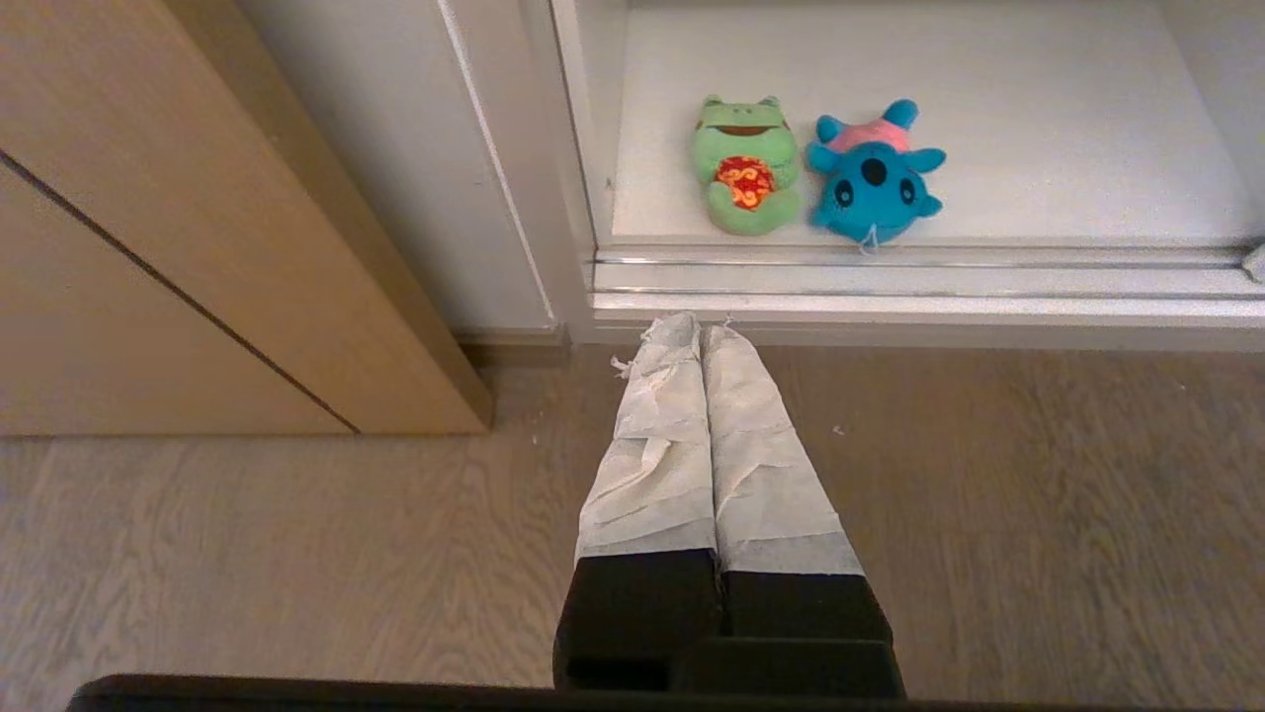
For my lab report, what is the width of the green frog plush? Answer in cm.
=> roughly 12.7 cm
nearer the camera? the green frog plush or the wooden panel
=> the wooden panel
